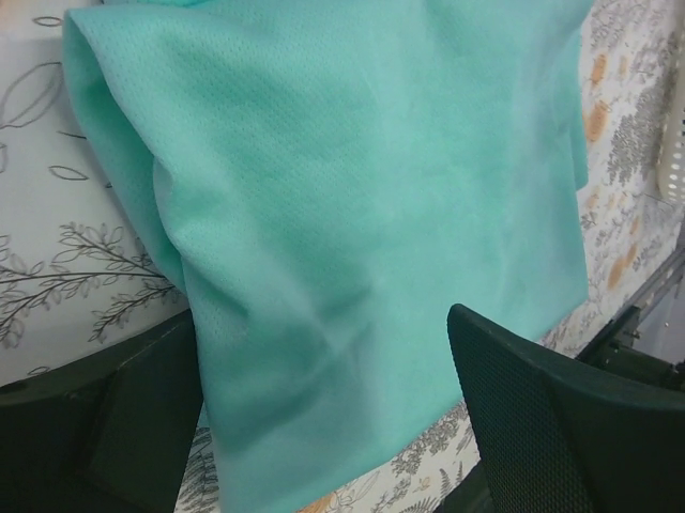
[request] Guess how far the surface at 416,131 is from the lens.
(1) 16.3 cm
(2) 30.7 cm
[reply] 1
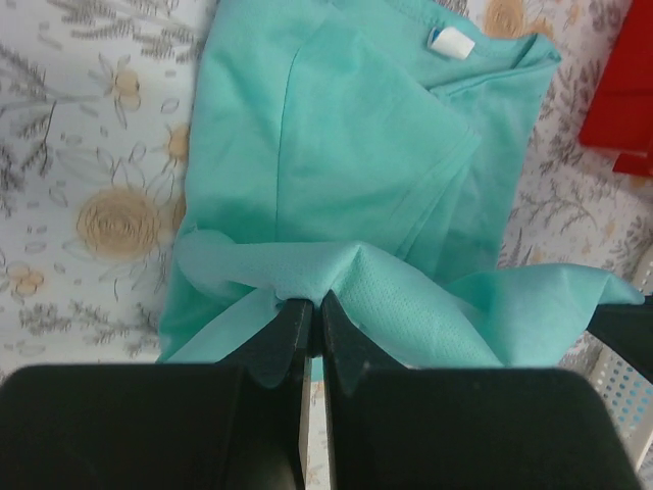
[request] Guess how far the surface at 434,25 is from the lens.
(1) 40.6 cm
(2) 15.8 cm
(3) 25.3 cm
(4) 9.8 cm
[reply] 3
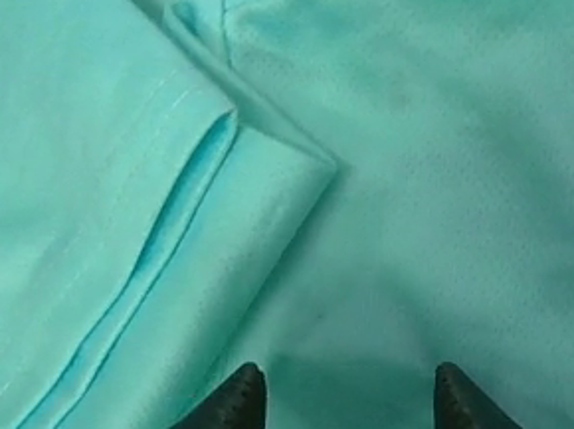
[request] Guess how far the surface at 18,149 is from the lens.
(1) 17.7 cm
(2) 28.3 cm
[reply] 1
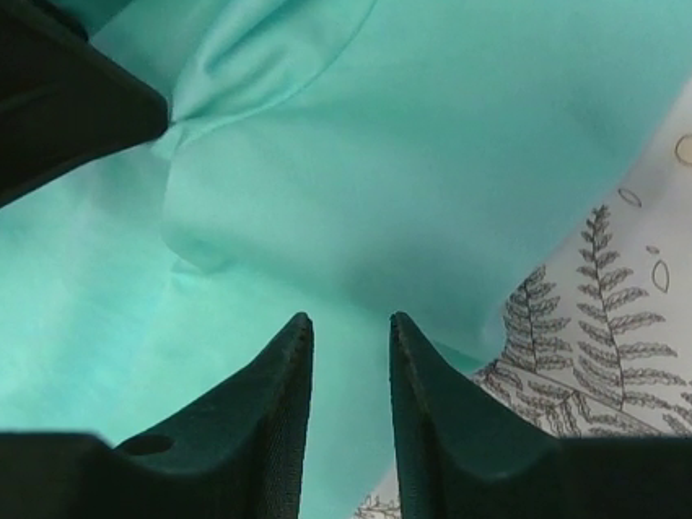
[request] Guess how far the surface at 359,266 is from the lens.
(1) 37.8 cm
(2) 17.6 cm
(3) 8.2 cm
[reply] 2
